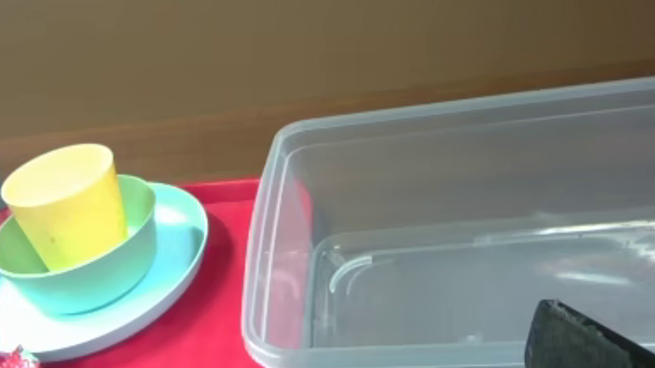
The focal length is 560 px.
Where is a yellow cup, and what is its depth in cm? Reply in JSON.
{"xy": [62, 192], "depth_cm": 35.3}
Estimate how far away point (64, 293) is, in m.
0.351
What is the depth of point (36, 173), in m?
0.377
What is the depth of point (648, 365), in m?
0.069
